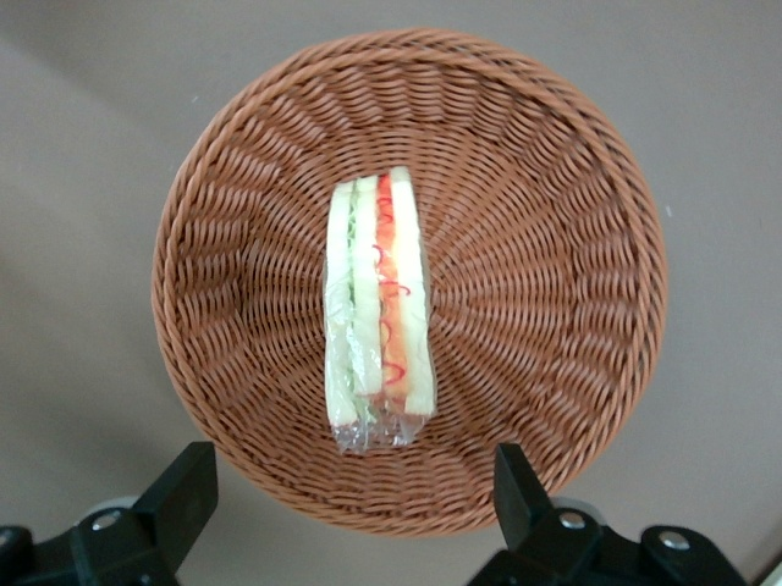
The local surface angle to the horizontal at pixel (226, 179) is 61°.
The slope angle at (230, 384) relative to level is 58°.
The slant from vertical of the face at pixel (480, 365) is 87°.
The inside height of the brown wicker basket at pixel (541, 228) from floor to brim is 0.043 metres.
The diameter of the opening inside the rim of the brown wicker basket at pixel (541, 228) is 0.274 metres.
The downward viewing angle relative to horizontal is 81°.
